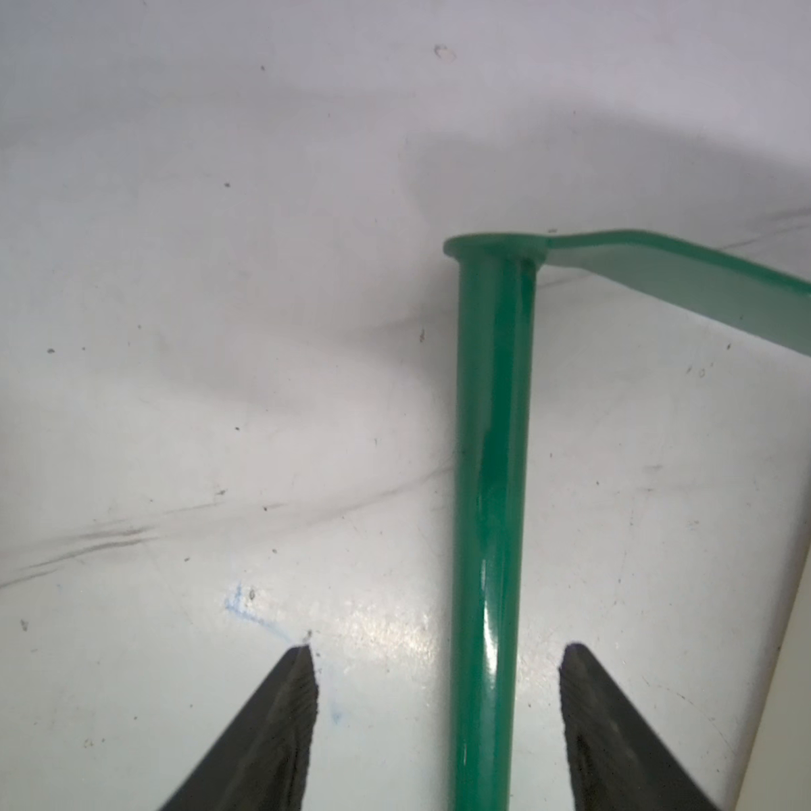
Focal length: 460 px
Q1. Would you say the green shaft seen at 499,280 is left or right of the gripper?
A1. right

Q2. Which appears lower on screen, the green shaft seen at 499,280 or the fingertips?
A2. the fingertips

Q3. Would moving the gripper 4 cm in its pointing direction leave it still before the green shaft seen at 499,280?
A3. yep

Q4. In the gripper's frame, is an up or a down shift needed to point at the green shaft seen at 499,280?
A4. up

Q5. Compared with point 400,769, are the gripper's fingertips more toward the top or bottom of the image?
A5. top

